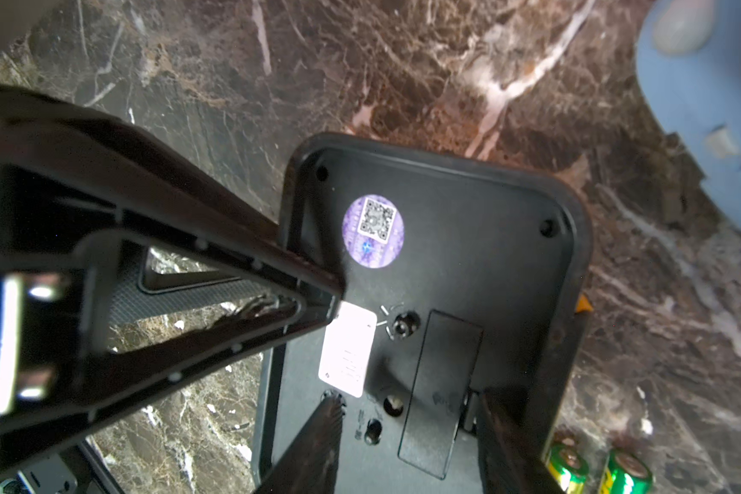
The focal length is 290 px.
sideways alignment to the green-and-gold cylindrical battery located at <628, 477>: Right 8.0 cm.
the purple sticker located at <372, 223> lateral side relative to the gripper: Left.
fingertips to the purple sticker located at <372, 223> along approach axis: 2.7 cm.
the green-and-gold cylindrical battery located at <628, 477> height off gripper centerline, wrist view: Down 3.0 cm.
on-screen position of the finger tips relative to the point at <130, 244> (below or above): Below.
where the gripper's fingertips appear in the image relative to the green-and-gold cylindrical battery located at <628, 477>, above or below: Above.
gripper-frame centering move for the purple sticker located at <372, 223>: Left 1.2 cm, up 5.0 cm.
